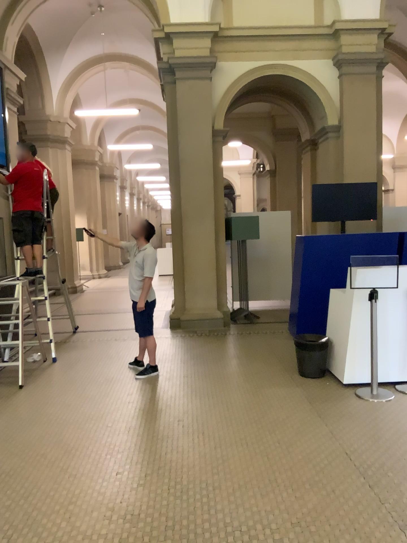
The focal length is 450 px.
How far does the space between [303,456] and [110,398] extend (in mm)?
1978

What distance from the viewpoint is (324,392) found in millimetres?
4309

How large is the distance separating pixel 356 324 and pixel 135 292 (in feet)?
7.53

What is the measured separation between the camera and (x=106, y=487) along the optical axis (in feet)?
9.23

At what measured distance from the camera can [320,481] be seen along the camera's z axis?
2797 mm

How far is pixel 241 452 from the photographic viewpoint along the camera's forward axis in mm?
3188

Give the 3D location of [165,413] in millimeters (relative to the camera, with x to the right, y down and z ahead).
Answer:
(-337, 1241, 3920)

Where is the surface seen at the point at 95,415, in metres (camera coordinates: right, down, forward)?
(-0.94, 1.26, 3.92)

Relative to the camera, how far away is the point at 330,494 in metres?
2.66

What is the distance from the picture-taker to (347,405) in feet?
13.1

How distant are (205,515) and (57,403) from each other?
2201 mm

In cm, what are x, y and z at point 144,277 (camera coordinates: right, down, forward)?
(-65, 9, 488)

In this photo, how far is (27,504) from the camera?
8.79ft

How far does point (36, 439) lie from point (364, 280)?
3.23m

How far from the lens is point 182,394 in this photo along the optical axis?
14.3 feet

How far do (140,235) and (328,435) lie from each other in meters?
2.70

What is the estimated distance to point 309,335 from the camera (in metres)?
4.84
